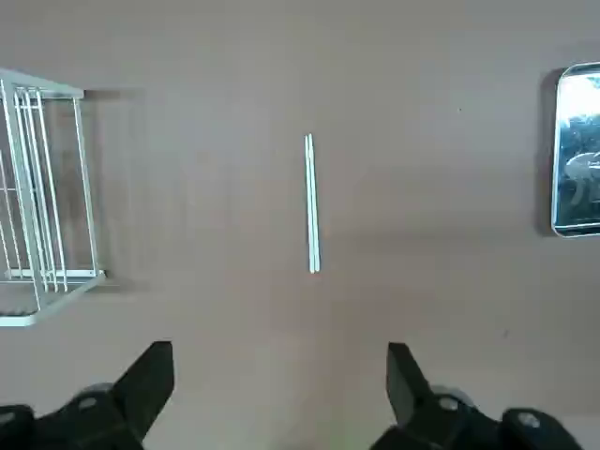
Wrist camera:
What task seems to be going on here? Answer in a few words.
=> Robot picking up thin sticks
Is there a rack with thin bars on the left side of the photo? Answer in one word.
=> Yes
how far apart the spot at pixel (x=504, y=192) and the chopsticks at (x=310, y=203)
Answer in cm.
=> About 31.9 centimetres.
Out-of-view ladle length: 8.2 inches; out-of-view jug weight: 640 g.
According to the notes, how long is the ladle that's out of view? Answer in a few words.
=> 8.2 inches
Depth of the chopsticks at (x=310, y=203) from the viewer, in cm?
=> About 60.3 centimetres from the camera.
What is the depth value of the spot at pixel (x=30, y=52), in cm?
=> 56.5 centimetres from the camera.
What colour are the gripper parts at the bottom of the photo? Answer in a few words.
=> Black
